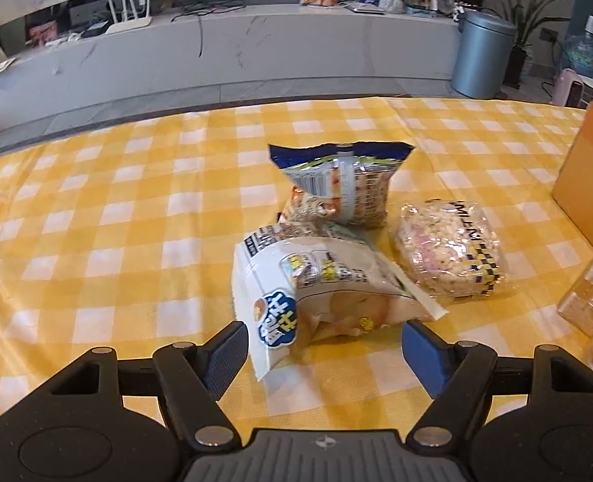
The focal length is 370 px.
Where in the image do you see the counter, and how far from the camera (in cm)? x=74, y=216, 29.0 cm
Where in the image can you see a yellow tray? Not found
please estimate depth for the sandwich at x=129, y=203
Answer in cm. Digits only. Not found
